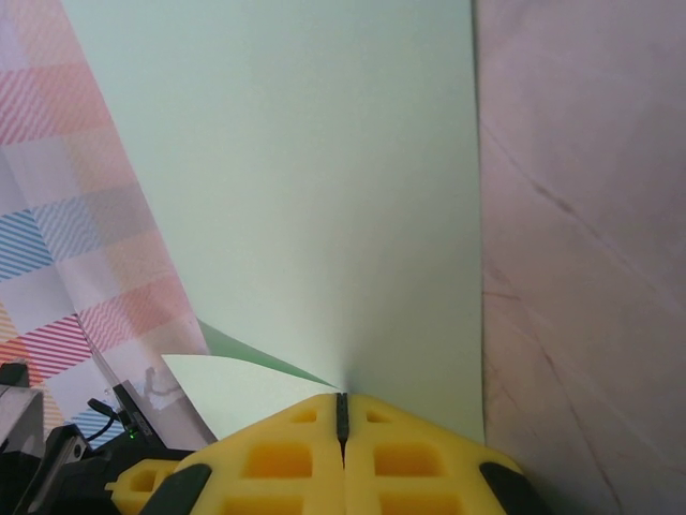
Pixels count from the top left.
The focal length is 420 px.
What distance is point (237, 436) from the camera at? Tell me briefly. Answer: 7.1 cm from the camera.
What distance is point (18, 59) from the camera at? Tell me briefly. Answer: 22.5 cm from the camera.
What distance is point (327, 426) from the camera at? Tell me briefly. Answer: 7.4 cm from the camera.
